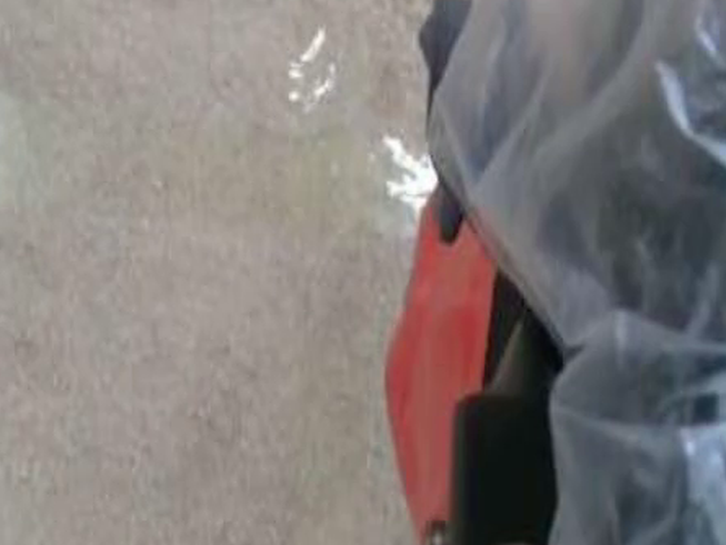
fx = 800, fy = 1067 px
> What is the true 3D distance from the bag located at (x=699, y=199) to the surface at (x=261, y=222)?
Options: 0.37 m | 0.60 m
0.37 m
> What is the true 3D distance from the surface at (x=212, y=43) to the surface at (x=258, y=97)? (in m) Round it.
0.03 m
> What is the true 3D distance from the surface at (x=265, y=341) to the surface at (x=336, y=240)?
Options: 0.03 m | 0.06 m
0.06 m
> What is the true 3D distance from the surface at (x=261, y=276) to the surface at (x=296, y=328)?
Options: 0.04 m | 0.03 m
0.03 m
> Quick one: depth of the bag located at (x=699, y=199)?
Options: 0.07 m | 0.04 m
0.07 m
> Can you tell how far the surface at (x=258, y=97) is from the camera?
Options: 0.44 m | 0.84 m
0.44 m
